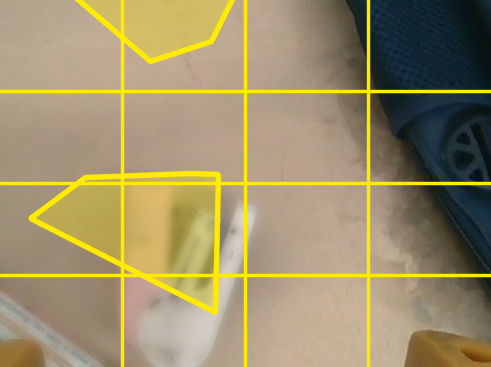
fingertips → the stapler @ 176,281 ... 4 inches
